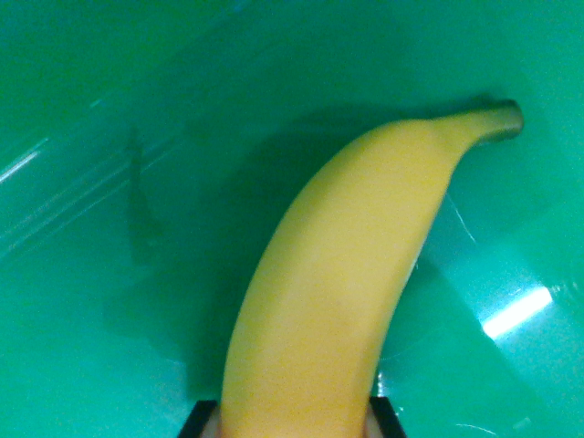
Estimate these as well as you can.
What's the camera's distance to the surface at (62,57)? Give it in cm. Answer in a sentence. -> Relative to the camera, the surface at (62,57) sits at a depth of 13.7 cm.
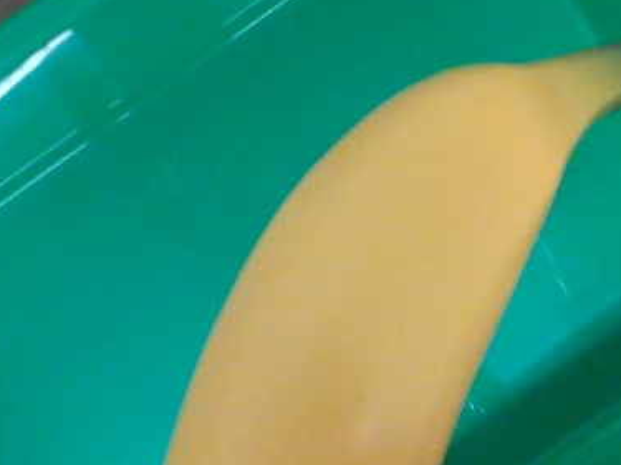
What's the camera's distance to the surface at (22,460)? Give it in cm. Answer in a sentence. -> Relative to the camera, the surface at (22,460) sits at a depth of 43.3 cm.
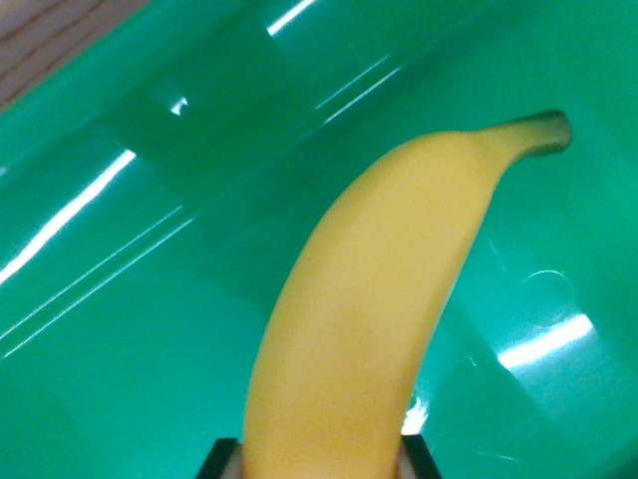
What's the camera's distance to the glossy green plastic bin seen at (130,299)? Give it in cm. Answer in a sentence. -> Relative to the camera, the glossy green plastic bin seen at (130,299) sits at a depth of 25.0 cm.
